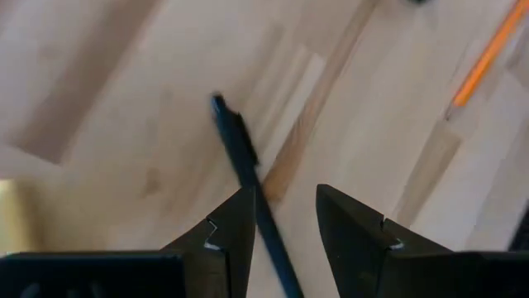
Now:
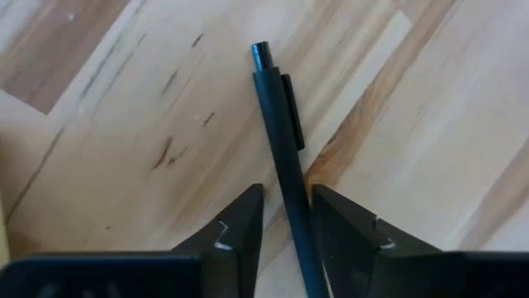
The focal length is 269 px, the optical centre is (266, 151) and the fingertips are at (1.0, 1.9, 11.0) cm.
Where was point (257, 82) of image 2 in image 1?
[216, 122]
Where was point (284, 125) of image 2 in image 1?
[239, 150]
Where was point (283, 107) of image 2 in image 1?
[239, 138]
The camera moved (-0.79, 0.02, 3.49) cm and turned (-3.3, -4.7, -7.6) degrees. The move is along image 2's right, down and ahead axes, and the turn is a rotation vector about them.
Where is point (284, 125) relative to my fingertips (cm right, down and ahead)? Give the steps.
Same point in image 1: (239, 150)
Lens distortion: small
Corrected for the turn = (239, 150) rotated by (3.3, 4.7, 7.6) degrees = (262, 132)
Shift in x = 262 - 284 = -22 px
Pixels from centre = 262 - 266 = -4 px
Depth = (focal length × move right - pixels from centre × move ahead) / shift = (269 × (-0.79) - (-4) × 3.49) / (-22) = (-212.51 - (-13.96)) / (-22) = -198.55 / (-22) = 9.0 cm
Right of the camera = (x - centre x) × depth / focal length = (284 - 266) × 9.0 / 269 = 0.6 cm
Down from the camera = (y - centre y) × depth / focal length = (125 - 151) × 9.0 / 269 = -0.9 cm
From the fingertips = (right, down, depth) - fingertips = (0.6, -0.9, 9.0) - (1.0, 1.9, 11.0) = (-0.4, -2.8, -2.0) cm
Between the fingers? no
